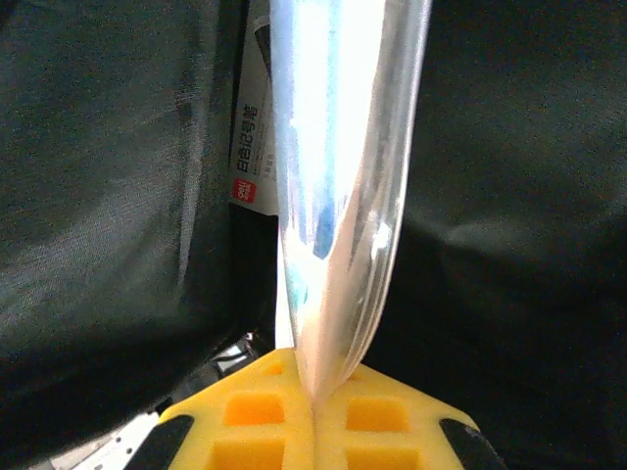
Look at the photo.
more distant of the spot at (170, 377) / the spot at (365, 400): The spot at (170, 377)
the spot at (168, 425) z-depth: 6.1 cm
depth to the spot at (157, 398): 16.5 cm
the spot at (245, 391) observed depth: 7.2 cm
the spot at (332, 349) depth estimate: 7.4 cm
